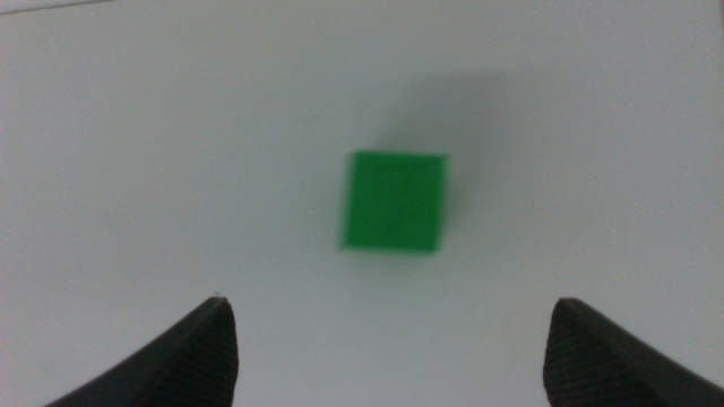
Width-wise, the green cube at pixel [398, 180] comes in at 4.7 cm.
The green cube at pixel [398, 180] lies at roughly 25.9 cm from the camera.
